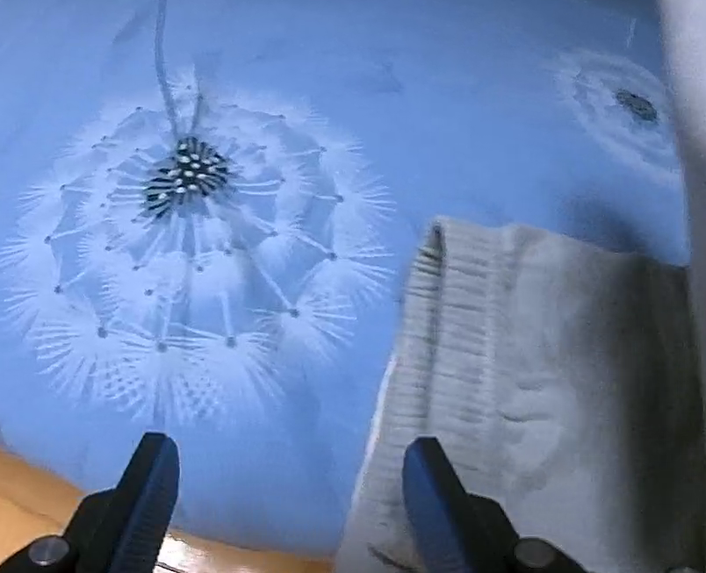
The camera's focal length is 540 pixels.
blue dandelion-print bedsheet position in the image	[133, 60]
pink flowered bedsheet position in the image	not in frame
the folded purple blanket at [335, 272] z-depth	not visible
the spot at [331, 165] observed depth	26 cm
